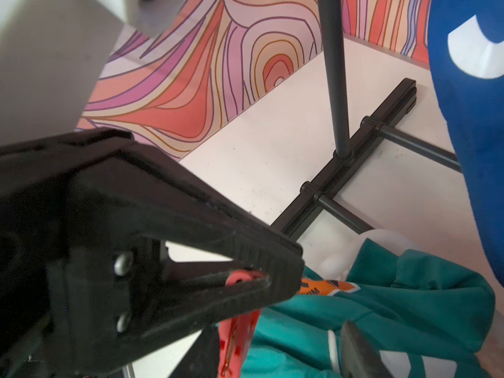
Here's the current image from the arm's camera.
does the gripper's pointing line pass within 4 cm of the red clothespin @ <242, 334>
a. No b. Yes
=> b
